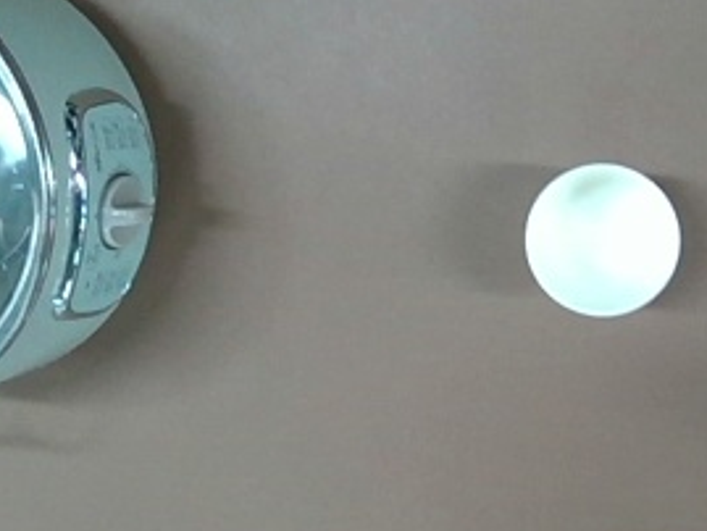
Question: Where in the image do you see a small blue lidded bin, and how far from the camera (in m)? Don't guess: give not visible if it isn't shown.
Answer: not visible

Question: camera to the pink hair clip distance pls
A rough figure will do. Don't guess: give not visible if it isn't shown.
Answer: not visible

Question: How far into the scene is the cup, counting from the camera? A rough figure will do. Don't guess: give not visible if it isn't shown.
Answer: 0.50 m

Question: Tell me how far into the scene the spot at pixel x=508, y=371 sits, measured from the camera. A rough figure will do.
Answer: 0.61 m

